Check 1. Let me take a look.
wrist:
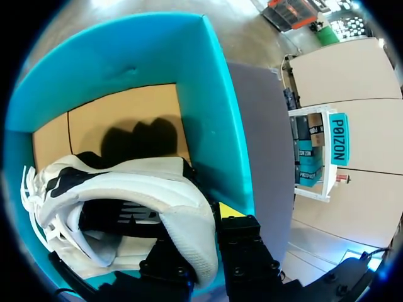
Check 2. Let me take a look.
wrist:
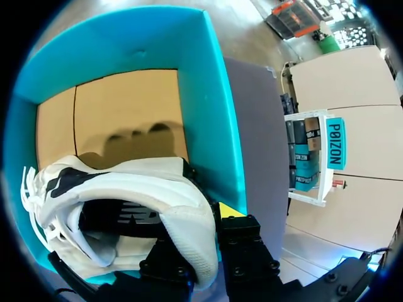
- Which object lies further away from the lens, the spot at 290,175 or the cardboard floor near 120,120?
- The spot at 290,175.
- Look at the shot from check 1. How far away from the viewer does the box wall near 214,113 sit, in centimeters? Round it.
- 11 cm.
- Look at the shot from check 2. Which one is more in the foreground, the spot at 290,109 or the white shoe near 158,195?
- The white shoe near 158,195.
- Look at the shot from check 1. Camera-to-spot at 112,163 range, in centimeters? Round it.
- 17 cm.
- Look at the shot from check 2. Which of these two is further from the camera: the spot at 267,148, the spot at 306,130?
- The spot at 306,130.
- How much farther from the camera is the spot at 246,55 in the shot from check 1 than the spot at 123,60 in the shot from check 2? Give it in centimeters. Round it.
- 110 cm.
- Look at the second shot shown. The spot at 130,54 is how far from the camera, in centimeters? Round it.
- 13 cm.
